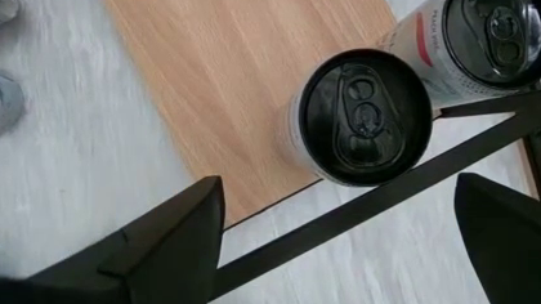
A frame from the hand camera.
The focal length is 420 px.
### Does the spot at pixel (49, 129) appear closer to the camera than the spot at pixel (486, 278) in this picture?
nope

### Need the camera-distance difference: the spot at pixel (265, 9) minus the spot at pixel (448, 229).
about -5cm

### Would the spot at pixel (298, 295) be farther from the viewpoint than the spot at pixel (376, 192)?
yep

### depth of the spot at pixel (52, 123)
about 35cm

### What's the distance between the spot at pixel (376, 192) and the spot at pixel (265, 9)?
about 19cm

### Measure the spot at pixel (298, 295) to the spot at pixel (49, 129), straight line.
about 25cm

